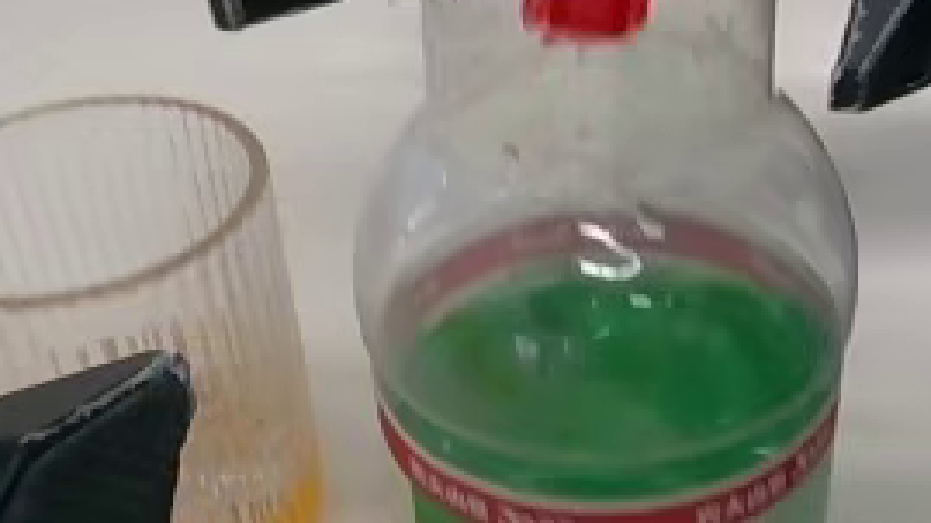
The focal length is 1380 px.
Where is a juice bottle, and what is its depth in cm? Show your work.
Pixel: (607, 237)
Edge pixels: (358, 249), (853, 249)
Apparent span = 853 - 358 = 495 px
Real span ≈ 6.2 cm
Depth = focal length × real span / apparent span = 1380 × 6.2 / 495 = 17.3 cm
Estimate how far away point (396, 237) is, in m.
0.168
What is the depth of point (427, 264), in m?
0.164
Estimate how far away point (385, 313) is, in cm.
16.9
